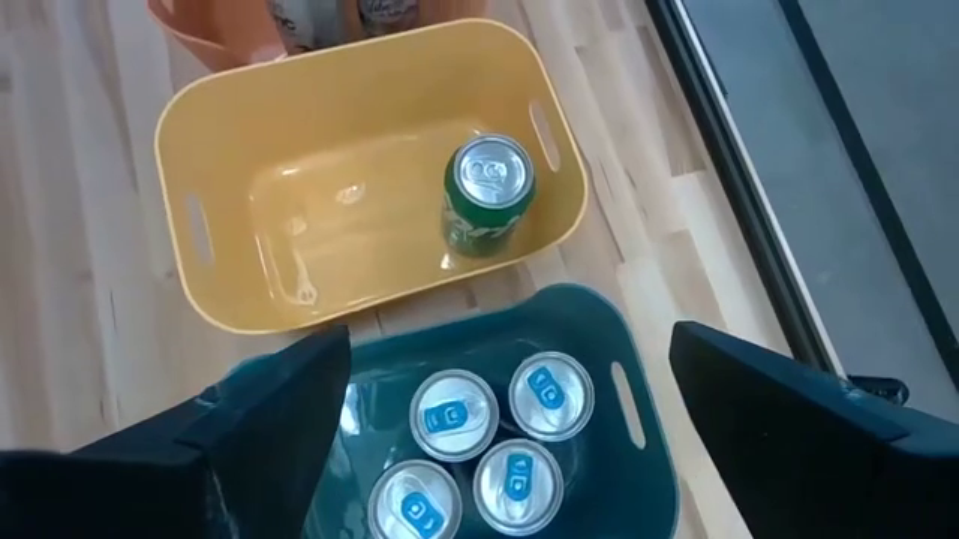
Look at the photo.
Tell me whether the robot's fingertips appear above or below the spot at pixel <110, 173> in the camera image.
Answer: below
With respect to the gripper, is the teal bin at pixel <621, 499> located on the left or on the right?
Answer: right
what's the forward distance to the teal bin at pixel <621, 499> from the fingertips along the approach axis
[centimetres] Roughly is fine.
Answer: 17 cm
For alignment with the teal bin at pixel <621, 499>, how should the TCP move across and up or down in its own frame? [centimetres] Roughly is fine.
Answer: right by 9 cm, down by 22 cm
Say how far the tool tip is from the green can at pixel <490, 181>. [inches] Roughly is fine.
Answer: 9 in
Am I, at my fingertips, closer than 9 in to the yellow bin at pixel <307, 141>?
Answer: nope
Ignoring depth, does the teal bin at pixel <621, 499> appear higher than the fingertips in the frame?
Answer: nope
